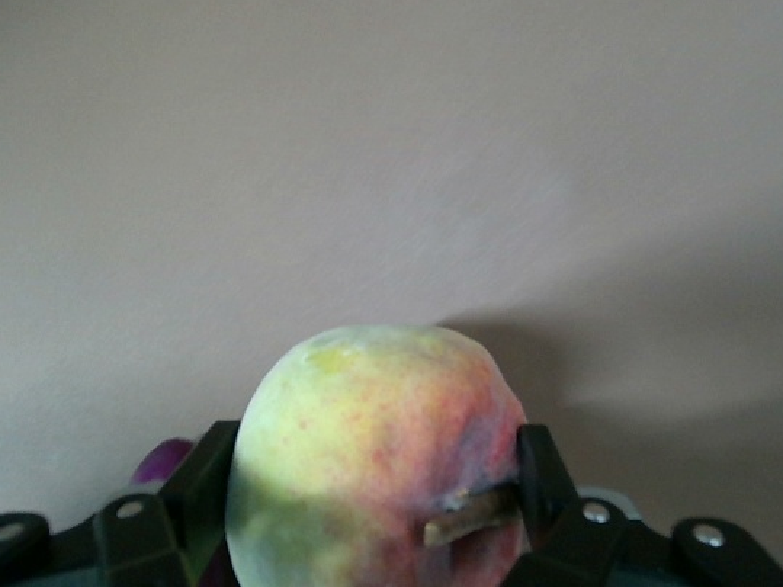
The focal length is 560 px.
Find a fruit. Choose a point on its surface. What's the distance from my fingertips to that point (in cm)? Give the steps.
Where the fingertips would meet: pixel (385, 445), depth ≈ 16.4 cm
Fruit: pixel (371, 430), depth ≈ 11.7 cm
Forward = object depth - fingertip depth = 11.7 - 16.4 = -4.7 cm
Right of the fingertips ≈ 0.0 cm
Down from the fingertips ≈ -2.0 cm
Distance = √(forward² + right² + down²) = √((-4.7)² + 0.0² + (-2.0)²) = 5.1 cm
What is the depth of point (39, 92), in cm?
27.2
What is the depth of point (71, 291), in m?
0.262
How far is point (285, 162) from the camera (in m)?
0.229
